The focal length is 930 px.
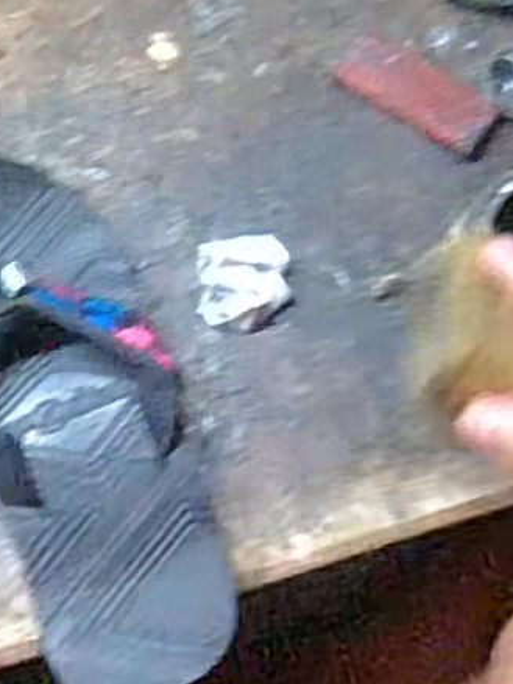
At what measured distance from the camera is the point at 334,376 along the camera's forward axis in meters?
0.49

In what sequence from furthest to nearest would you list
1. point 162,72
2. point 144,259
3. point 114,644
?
point 162,72 > point 144,259 > point 114,644

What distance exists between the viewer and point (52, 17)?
0.55 meters

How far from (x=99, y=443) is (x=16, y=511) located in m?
0.05

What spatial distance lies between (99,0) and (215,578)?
0.36 meters

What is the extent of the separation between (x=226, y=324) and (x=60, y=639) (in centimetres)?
17.2

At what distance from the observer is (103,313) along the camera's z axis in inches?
16.63

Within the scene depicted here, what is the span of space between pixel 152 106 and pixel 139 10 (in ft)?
0.24

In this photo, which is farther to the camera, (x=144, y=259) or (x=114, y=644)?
(x=144, y=259)

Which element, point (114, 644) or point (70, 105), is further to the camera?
point (70, 105)

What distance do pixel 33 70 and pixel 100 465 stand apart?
0.26 meters

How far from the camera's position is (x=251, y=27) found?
561 millimetres

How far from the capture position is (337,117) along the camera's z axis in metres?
0.53

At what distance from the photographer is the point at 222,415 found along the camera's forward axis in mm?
475

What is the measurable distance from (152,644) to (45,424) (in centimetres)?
10.6

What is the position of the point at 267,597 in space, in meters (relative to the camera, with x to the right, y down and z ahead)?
(0.004, 0.152, 0.585)

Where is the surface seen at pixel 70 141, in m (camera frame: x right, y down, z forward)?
(-0.108, -0.117, 0.521)

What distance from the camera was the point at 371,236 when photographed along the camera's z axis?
515 millimetres

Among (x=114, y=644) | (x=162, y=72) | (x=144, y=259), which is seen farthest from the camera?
(x=162, y=72)

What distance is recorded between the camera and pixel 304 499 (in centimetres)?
46.4

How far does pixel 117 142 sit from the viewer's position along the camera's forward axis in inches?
20.63

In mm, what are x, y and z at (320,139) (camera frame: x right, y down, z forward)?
(36, -117, 530)

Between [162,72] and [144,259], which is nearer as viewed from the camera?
[144,259]
